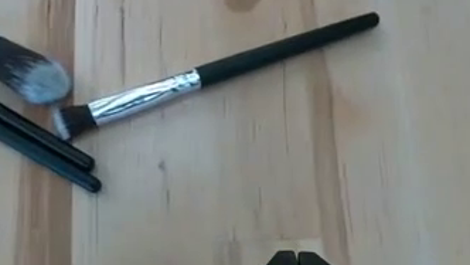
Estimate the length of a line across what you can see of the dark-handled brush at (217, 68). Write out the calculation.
True span ~ 13.1 cm
Edges: (55, 128), (365, 14)
Span in the image = sqrt((365 - 55)**2 + (128 - 14)**2) = 330 px
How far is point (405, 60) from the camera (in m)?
0.20
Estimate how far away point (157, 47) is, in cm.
17.4
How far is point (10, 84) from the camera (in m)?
0.15
